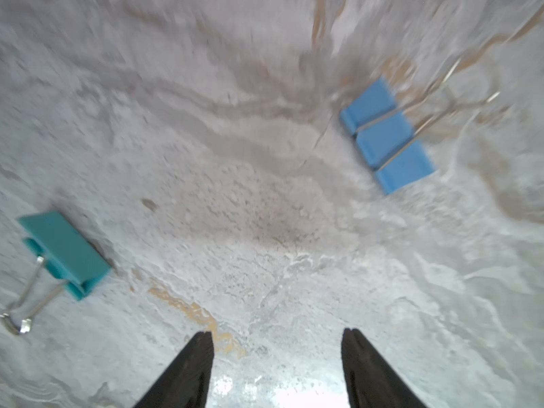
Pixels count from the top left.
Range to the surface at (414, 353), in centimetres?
roughly 13 cm

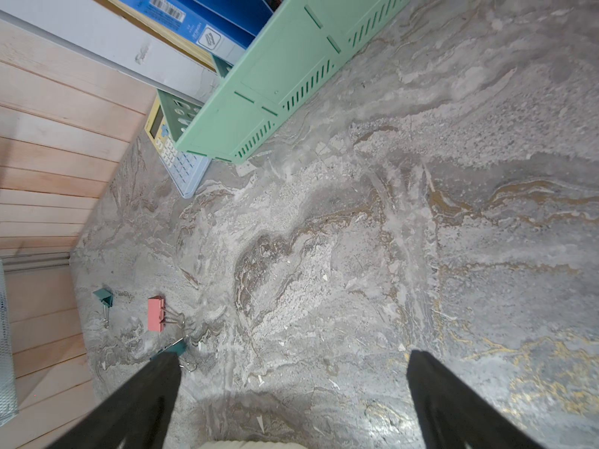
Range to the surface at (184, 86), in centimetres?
roughly 27 cm

